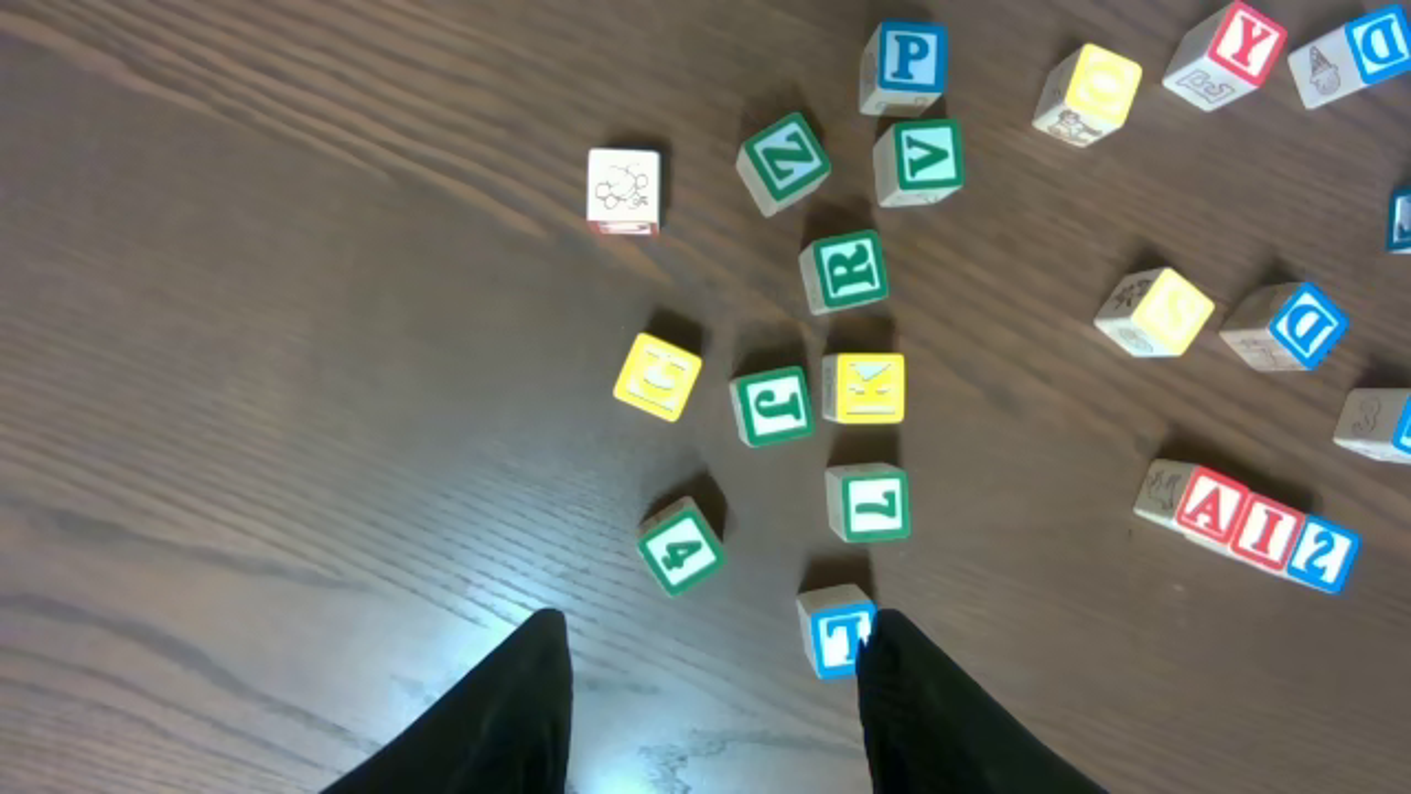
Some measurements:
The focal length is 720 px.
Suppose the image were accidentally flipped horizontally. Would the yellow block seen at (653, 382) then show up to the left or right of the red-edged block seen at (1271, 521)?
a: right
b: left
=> a
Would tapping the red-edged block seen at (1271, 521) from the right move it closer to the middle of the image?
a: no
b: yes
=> b
